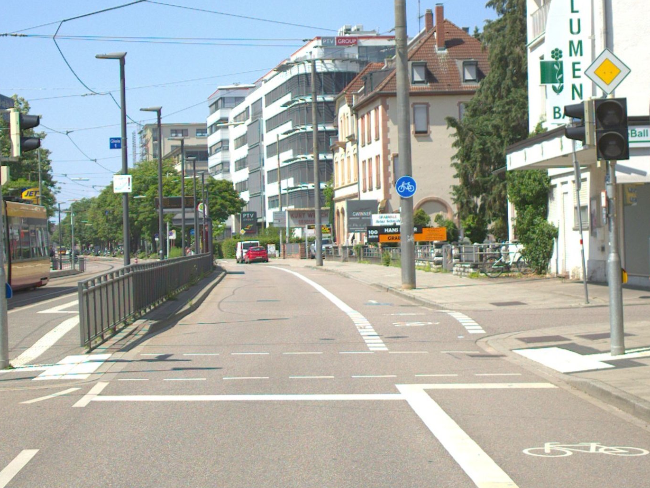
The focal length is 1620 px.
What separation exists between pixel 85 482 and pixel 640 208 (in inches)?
1190

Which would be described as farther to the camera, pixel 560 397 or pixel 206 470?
pixel 560 397

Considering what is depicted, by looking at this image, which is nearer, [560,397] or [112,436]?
[112,436]

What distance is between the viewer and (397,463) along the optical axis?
11.6m

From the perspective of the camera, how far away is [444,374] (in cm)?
1896

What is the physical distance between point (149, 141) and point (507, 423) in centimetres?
1583

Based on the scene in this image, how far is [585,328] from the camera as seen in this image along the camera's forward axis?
85.9 ft

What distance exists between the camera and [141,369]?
19.6 metres

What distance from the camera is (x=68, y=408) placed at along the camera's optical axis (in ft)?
50.1

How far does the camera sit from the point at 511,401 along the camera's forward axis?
51.9 ft

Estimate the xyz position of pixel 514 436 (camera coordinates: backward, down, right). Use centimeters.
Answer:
(-1330, 155, 154)

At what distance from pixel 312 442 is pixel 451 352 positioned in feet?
32.4

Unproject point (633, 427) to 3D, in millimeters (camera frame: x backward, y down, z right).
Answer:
(-13840, 1540, 2614)

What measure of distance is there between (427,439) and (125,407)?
11.6ft

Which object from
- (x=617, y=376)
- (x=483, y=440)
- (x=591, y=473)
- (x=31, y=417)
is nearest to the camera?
(x=591, y=473)

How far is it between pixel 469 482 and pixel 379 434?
8.63ft

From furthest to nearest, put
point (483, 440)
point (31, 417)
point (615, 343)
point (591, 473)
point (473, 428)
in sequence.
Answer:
point (615, 343), point (31, 417), point (473, 428), point (483, 440), point (591, 473)

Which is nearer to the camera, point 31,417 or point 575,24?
point 31,417

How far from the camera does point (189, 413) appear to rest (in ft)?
48.2

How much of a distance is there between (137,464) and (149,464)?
9 cm

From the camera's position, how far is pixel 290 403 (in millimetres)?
15700

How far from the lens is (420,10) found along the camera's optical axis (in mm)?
45760

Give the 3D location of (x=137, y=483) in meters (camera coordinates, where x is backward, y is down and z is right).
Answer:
(-10.65, 1.56, -1.23)
